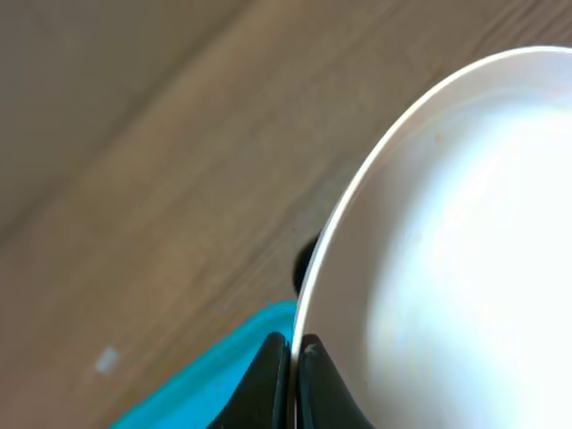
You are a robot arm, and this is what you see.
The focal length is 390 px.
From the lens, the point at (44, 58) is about 40.1 cm away.
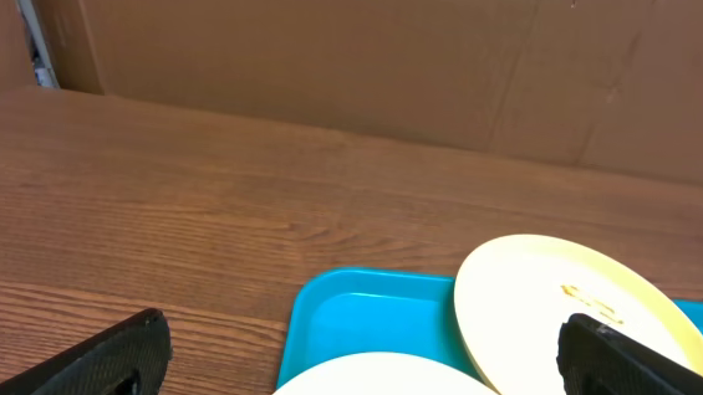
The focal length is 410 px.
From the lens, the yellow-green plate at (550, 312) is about 31.4 cm away.
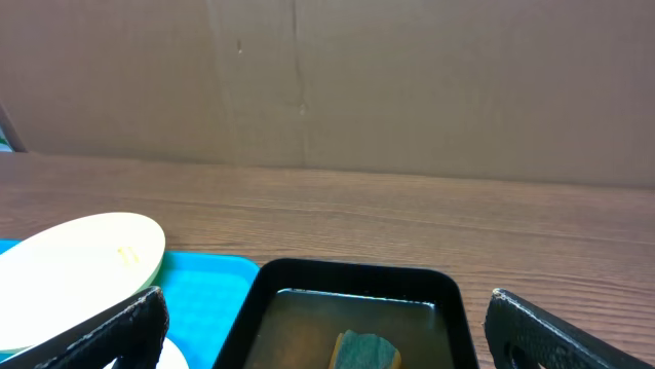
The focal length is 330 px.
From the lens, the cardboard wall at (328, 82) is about 56.2 cm away.
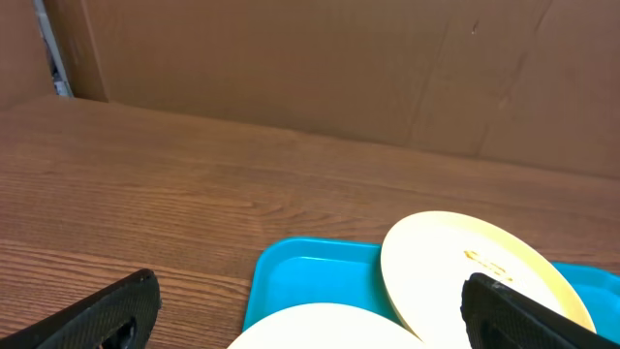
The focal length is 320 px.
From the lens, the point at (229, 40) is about 54.8 cm away.
